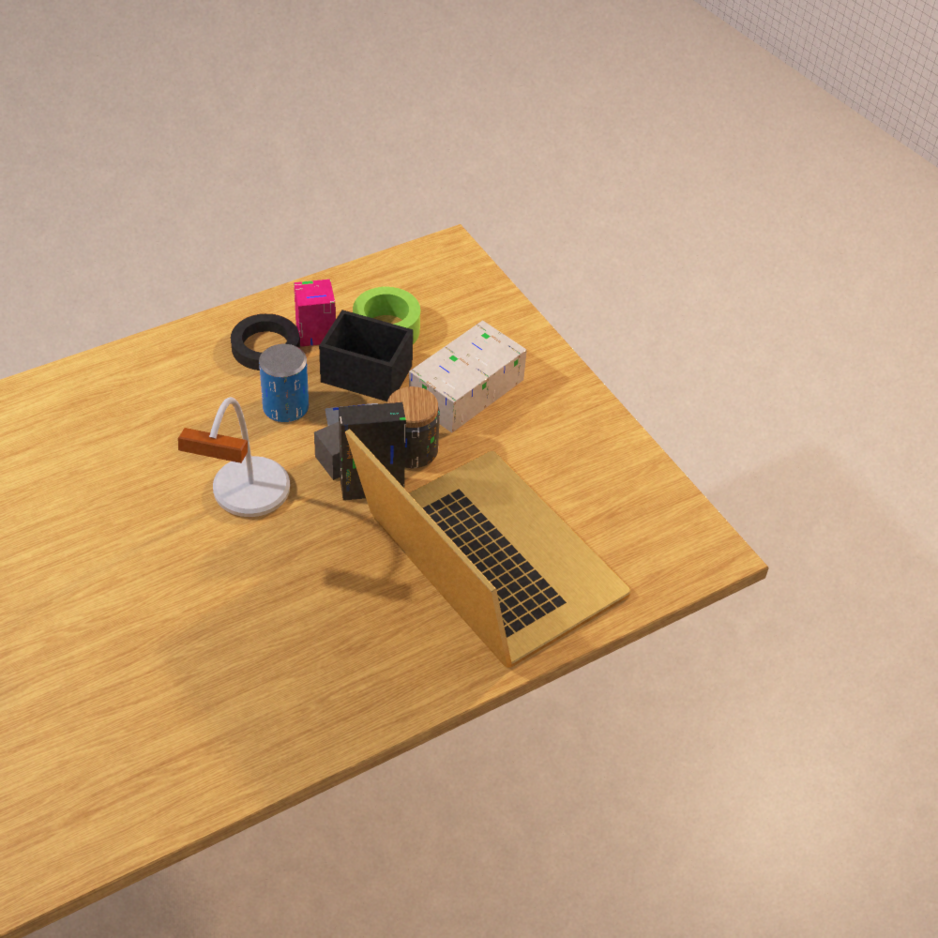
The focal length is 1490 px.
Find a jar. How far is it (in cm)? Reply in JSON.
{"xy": [419, 425], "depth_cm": 225.0}
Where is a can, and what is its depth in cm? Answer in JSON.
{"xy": [284, 383], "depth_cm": 230.5}
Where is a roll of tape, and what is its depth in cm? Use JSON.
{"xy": [258, 326], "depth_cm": 250.3}
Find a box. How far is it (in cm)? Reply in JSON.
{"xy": [377, 437], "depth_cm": 217.9}
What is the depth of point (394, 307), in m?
2.54
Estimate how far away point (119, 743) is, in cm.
197.1
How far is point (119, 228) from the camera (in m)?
4.09
